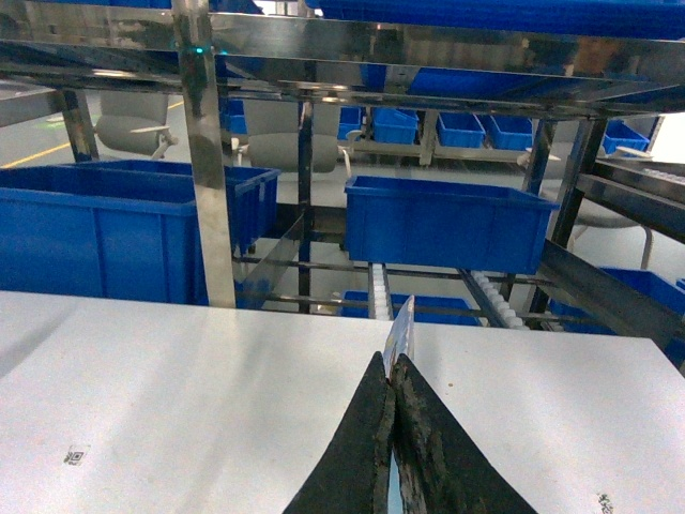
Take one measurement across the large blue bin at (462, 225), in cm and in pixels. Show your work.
Actual size ~ 45.0 cm
Endpoints: (347, 217), (545, 232)
Size in the image = sqrt((545 - 347)**2 + (232 - 217)**2) = 199 px
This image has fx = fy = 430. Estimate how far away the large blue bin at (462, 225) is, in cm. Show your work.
Distance from the camera = focal length * actual size / size in the image = 430 * 45.0 / 199 = 97.2 cm
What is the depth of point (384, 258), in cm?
99.6
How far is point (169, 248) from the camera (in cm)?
61.7
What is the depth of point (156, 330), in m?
0.525
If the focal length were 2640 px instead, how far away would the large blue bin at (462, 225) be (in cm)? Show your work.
Distance from the camera = focal length * actual size / size in the image = 2640 * 45.0 / 199 = 597.0 cm
